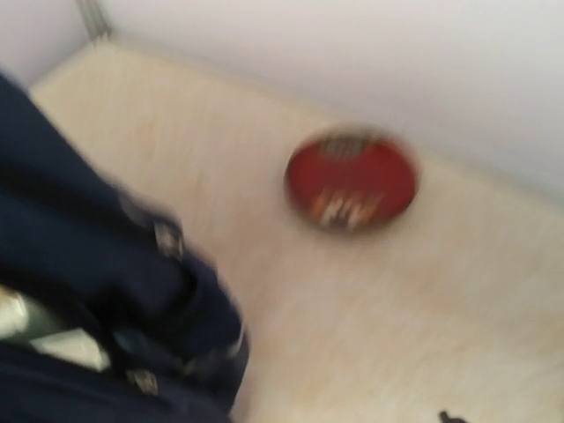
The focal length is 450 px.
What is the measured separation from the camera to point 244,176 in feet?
1.912

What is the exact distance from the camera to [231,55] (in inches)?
27.97

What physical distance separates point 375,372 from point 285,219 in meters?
0.207

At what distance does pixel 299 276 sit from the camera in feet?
1.595

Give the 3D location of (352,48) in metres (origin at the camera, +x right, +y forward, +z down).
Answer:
(0.099, 0.566, -0.214)

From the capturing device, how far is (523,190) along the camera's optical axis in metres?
0.532

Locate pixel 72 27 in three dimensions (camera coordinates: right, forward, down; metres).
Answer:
(-0.419, 0.832, -0.376)

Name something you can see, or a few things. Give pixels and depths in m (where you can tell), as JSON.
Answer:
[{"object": "bag", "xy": [80, 292]}, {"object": "small red plate", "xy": [352, 179], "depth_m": 0.556}]

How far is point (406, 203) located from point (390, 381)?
0.208 metres

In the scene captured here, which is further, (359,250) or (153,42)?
(153,42)

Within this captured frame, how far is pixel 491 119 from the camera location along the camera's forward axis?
20.40 inches

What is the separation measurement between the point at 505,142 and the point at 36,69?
83.7 centimetres

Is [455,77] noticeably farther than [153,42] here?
No

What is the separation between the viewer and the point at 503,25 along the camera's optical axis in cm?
42.7

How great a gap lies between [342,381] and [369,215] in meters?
0.195

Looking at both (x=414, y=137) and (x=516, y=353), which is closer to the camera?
(x=516, y=353)

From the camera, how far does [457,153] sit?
58.4 cm

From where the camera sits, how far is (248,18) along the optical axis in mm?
630
